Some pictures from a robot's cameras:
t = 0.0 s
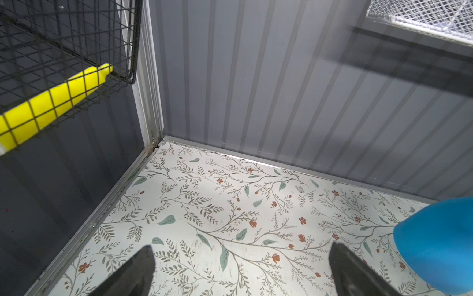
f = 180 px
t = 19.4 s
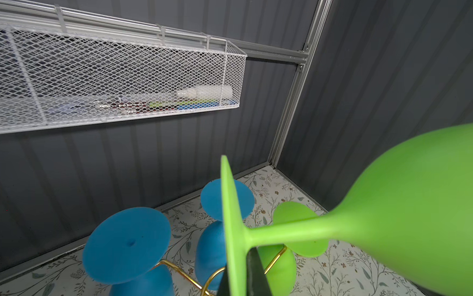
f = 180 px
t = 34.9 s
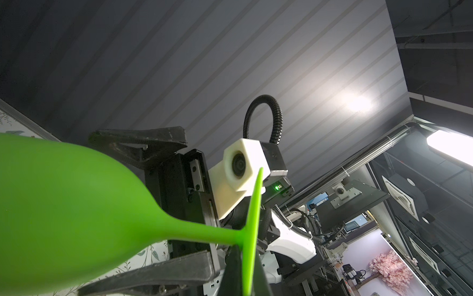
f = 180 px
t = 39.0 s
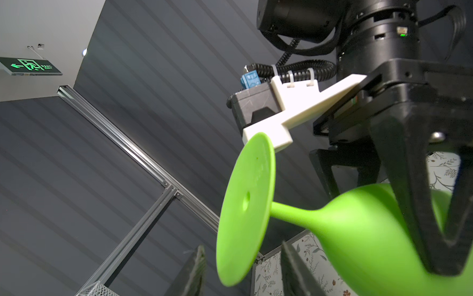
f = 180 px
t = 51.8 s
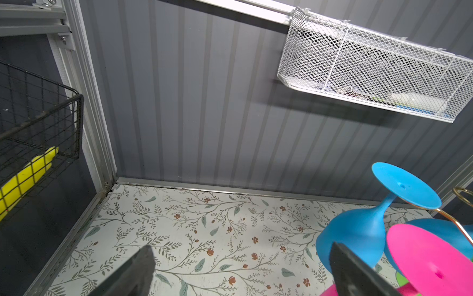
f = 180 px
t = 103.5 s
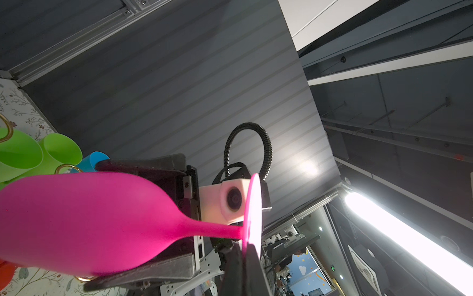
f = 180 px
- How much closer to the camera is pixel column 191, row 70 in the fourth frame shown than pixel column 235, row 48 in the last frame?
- 5.9 in
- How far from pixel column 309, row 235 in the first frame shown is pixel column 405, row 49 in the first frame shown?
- 15.7 in
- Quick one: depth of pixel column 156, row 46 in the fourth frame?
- 22.0 in
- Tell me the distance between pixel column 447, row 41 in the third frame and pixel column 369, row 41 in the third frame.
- 111.7 in
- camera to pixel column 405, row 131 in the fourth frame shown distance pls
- 3.3 in
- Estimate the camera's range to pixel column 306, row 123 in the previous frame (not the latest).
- 20.1 in
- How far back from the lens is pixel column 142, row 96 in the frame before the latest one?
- 17.9 in
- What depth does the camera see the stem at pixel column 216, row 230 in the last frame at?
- 4.7 in
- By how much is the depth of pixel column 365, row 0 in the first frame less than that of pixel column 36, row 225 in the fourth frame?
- 3.5 in
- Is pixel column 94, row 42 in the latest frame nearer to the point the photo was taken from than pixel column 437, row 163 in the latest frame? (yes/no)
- Yes
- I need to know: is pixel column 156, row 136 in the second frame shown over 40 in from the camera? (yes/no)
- No
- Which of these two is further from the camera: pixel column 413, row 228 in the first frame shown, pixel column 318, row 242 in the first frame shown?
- Pixel column 318, row 242 in the first frame shown
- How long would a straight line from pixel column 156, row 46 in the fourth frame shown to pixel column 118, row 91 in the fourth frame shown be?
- 8.3 in
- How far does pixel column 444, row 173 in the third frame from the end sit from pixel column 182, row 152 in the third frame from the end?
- 29.6 in
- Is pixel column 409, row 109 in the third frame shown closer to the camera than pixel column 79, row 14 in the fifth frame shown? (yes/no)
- No
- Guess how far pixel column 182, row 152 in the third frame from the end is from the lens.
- 26.6 in
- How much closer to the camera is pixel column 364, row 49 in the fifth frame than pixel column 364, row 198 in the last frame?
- 14.6 in
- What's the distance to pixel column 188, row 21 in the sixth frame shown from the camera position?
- 26.8 in
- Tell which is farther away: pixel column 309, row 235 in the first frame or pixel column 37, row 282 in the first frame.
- Pixel column 309, row 235 in the first frame
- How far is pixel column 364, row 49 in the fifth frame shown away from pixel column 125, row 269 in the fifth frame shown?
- 18.9 in
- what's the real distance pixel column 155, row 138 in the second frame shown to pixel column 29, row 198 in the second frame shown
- 10.3 in
